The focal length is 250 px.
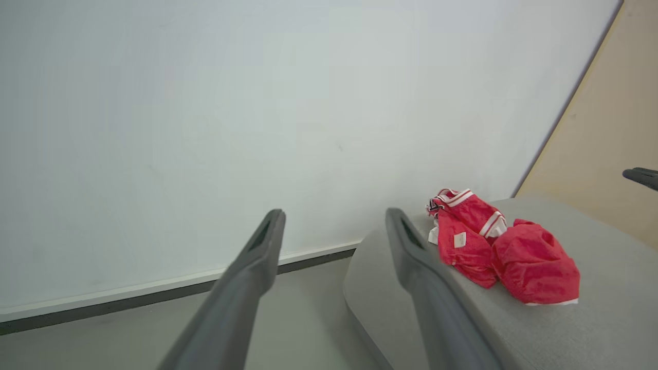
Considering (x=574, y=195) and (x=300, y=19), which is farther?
(x=574, y=195)

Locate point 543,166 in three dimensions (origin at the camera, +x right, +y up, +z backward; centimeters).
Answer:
(114.7, 16.4, -131.6)

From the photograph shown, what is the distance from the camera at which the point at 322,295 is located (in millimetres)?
782

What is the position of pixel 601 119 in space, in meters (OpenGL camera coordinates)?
(1.278, 0.362, -1.113)

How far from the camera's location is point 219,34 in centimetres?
42.9

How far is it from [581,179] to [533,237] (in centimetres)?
122.2

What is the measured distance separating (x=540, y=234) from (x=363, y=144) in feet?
1.507

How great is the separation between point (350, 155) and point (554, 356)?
579 mm

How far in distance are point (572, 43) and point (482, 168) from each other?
651mm

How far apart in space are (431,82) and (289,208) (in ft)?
1.825

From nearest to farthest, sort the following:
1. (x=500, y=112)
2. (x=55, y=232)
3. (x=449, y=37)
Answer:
(x=55, y=232) < (x=449, y=37) < (x=500, y=112)

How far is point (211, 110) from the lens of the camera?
0.483 meters

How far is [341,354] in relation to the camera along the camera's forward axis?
62.9 cm

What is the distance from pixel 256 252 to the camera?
8.4 cm

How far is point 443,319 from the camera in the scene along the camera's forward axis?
0.062 metres

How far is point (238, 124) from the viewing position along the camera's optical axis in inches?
20.54

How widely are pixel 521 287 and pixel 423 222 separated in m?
0.228

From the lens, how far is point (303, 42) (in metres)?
0.506

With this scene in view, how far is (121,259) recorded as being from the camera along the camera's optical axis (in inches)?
21.06

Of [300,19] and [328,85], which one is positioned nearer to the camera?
[300,19]

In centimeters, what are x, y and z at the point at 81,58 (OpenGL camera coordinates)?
(-37.5, 20.9, -35.3)

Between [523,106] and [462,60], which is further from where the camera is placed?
[523,106]

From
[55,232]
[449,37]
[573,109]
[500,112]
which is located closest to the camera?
[55,232]
